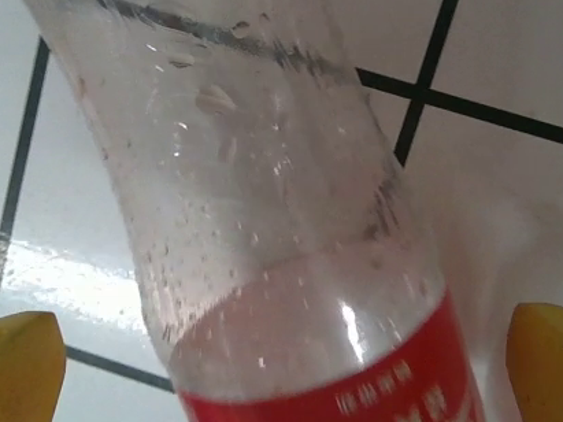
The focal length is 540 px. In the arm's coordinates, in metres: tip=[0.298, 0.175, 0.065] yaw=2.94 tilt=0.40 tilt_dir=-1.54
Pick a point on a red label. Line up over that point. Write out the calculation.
Red label: pixel (413, 406)
Going straight down, the gripper lands at: (282, 337)
Error right in the image: about 0.021 m
Error up in the image: about -0.008 m
Image right, in the arm's axes = (cos(yaw), sin(yaw)) = (cos(2.94), sin(2.94)) = (-0.980, 0.200)
Image up, in the arm's axes = (-sin(yaw), cos(yaw)) = (-0.200, -0.980)
Move = error right * image right + error up * image up = 0.021 * (-0.980, 0.200) + (-0.008) * (-0.200, -0.980) = (-0.019, 0.012) m
New position = tip + move = (0.298, 0.175) + (-0.019, 0.012) = (0.279, 0.187) m
Length of the move = sqrt((-0.019)^2 + 0.012^2) = 0.022 m
Already lined up (within 0.02 m)? 0.022 >= 0.02, so no
